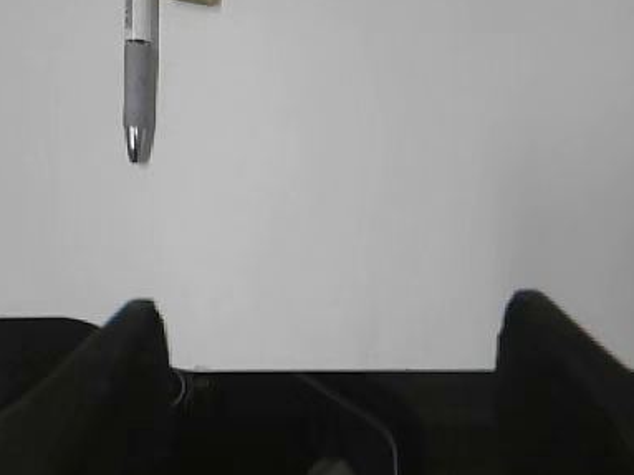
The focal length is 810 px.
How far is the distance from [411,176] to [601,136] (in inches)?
3.14

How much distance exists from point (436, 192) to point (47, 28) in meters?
0.189

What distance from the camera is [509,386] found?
4.45 inches

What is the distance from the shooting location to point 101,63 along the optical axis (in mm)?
363

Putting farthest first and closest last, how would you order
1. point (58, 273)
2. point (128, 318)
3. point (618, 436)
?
point (58, 273)
point (128, 318)
point (618, 436)

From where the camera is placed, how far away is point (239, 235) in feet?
1.156

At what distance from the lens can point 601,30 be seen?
13.07 inches

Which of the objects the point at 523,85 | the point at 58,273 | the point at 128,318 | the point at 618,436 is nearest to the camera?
the point at 618,436

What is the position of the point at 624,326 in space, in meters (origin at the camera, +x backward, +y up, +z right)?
(-0.328, -0.036, 0.124)

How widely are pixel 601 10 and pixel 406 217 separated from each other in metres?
0.119

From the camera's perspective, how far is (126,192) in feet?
1.181

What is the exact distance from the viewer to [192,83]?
14.04 inches

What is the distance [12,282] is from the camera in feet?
1.204

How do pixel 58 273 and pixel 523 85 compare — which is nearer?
pixel 523 85

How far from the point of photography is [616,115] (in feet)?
1.083

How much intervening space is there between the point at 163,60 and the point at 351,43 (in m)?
0.084

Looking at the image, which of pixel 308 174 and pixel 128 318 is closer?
pixel 128 318

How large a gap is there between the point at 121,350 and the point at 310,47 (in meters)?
0.267

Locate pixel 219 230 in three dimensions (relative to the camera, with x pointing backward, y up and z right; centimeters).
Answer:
(-35.4, 0.3, -4.2)

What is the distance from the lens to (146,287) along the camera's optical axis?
35.8 cm

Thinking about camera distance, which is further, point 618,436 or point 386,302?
point 386,302

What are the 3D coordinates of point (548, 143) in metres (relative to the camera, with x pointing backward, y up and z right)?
(-0.334, 0.039, 0.096)

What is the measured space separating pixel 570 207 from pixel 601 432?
262 mm
